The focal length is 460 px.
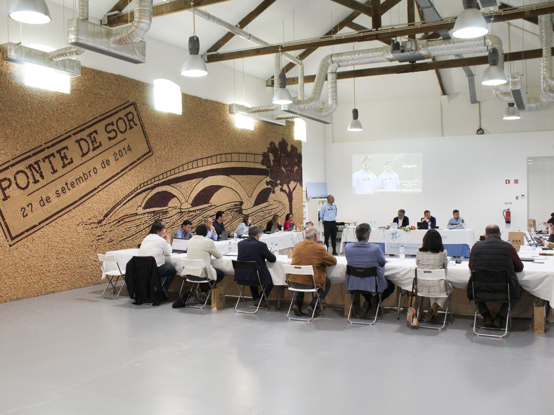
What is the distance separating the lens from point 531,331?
450 centimetres

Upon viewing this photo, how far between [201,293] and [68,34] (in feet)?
11.5

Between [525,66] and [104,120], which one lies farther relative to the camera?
[525,66]

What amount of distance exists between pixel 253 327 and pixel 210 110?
620cm

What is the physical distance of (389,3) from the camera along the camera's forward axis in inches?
363

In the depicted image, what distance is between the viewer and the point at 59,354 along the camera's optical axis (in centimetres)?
407

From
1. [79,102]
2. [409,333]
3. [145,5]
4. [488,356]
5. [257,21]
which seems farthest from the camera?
[257,21]

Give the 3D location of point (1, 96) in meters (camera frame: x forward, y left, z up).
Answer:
(6.14, 3.65, 1.47)

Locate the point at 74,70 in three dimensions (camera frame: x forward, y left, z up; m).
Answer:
(6.32, 2.76, 1.87)

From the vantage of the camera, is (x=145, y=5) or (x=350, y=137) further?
(x=350, y=137)

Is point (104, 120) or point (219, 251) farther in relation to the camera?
point (104, 120)

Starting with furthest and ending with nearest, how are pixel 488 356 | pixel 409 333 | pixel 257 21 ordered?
1. pixel 257 21
2. pixel 409 333
3. pixel 488 356

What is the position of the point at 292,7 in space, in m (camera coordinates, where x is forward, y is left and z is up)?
(9.39, -0.32, 4.09)

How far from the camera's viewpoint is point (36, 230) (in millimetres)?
6522

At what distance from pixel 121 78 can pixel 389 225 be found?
6.52 metres

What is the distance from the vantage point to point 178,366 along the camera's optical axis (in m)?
3.72

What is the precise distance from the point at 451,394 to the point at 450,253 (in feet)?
22.9

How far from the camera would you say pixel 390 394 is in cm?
310

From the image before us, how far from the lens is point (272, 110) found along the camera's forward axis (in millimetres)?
10111

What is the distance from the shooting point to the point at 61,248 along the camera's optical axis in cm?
686

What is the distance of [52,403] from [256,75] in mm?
9721

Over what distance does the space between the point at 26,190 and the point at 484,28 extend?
608cm

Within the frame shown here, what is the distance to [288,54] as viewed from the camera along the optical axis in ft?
32.2
